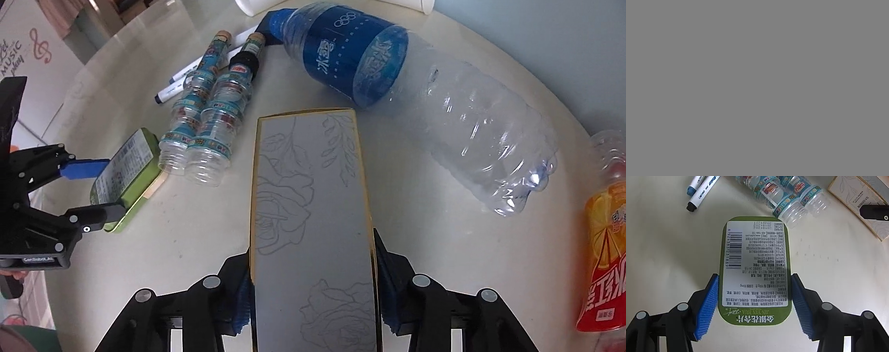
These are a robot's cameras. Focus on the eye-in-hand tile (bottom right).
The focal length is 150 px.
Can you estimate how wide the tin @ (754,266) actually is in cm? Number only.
5.4
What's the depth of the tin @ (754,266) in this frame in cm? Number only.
11.1
